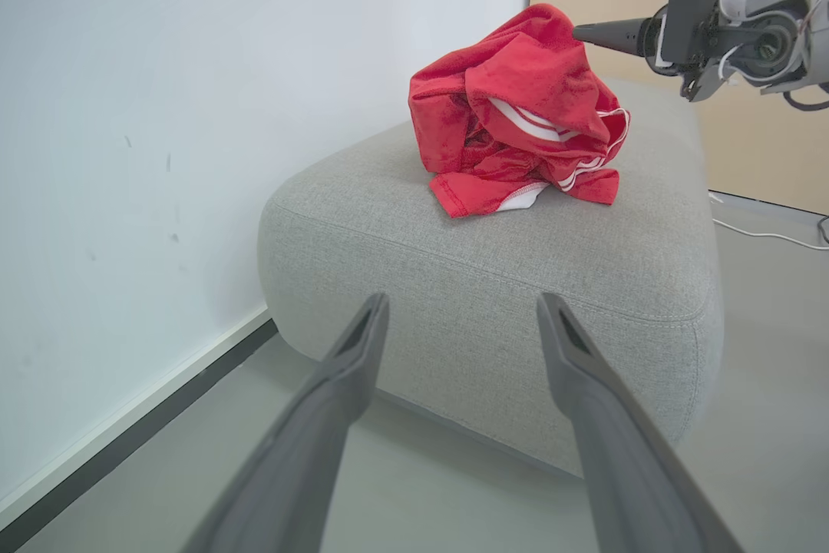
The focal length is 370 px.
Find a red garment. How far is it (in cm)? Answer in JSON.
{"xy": [519, 117], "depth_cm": 35.1}
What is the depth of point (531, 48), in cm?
34.4
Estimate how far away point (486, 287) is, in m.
0.36
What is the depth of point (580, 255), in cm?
35.7
